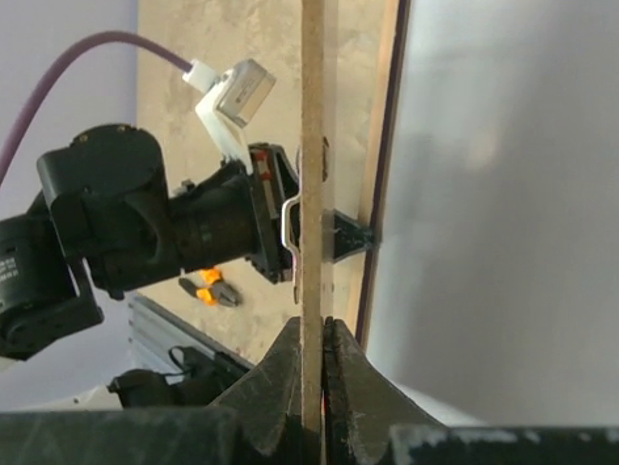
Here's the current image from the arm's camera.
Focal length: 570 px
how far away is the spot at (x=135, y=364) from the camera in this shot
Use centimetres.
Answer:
~93.0 centimetres.
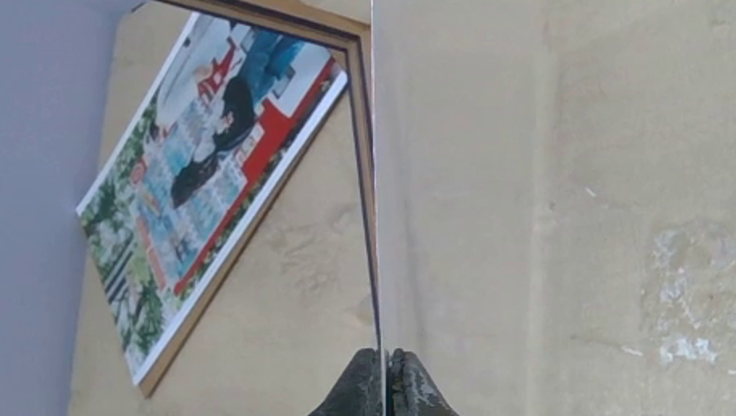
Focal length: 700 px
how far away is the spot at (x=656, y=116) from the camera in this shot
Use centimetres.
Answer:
~40.3 centimetres.
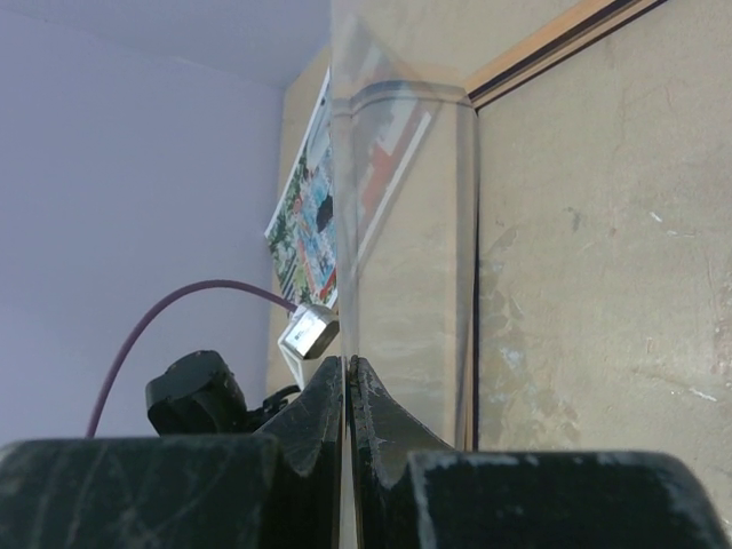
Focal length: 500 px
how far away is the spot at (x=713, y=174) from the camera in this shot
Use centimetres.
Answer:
~26.0 centimetres.
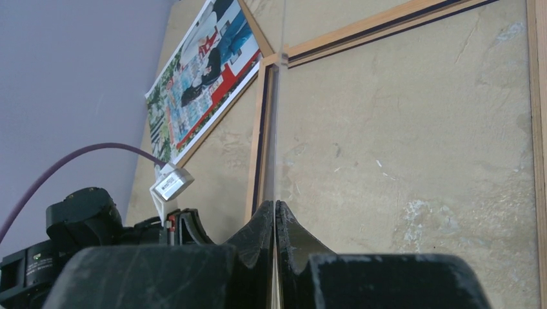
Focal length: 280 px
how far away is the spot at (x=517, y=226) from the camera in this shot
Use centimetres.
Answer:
~21.8 centimetres.
